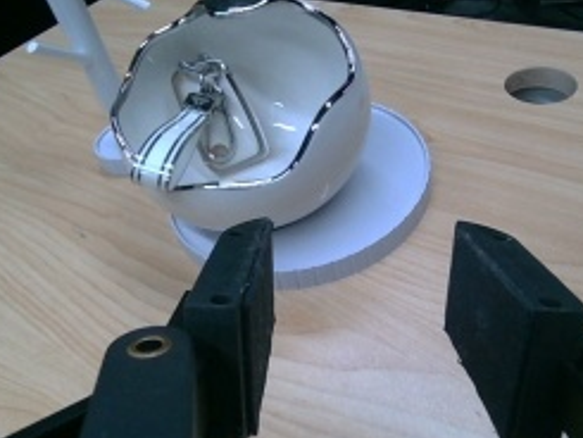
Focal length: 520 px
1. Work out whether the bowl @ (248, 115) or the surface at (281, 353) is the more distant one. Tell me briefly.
The bowl @ (248, 115) is further.
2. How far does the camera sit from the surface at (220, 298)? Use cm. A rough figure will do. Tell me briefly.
Close to 8 centimetres.
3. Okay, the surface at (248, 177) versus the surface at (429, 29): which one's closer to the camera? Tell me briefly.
The surface at (248, 177) is the nearer one.
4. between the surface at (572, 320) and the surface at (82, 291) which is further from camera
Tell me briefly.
The surface at (82, 291) is the farther one.
